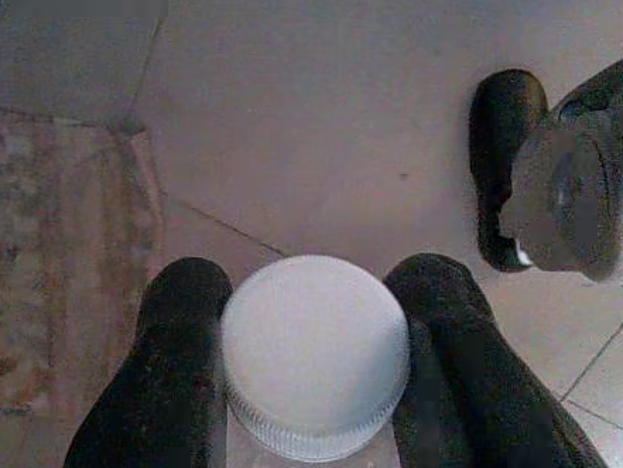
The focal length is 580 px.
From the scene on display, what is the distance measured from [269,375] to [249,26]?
58.5 cm

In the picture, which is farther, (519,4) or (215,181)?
(215,181)

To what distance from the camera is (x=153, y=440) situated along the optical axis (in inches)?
2.26

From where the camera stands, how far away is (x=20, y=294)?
722 mm

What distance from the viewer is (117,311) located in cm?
70.9

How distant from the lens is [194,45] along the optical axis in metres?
0.62

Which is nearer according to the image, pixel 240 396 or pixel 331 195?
pixel 240 396

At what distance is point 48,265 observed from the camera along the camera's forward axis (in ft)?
2.31

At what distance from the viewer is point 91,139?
0.65 metres

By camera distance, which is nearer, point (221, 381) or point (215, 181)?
point (221, 381)

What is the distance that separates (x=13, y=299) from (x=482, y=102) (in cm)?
61.5

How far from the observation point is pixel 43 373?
29.39 inches

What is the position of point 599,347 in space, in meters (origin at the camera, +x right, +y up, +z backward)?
(0.304, -0.120, -0.629)

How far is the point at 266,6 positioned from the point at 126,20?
0.518ft

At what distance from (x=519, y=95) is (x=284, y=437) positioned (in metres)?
0.56

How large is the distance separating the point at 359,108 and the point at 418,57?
75mm

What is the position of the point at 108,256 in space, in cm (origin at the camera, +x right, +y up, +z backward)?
(-25.1, -2.8, -69.2)

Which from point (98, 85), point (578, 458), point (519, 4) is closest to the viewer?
point (578, 458)

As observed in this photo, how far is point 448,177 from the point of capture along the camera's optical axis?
2.016 ft

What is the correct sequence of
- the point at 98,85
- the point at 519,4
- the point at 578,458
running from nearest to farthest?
the point at 578,458 → the point at 519,4 → the point at 98,85

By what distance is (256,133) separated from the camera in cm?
63.7

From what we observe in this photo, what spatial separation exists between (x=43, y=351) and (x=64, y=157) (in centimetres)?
26.9

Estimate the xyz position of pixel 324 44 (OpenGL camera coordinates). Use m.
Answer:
(0.012, 0.193, -0.602)
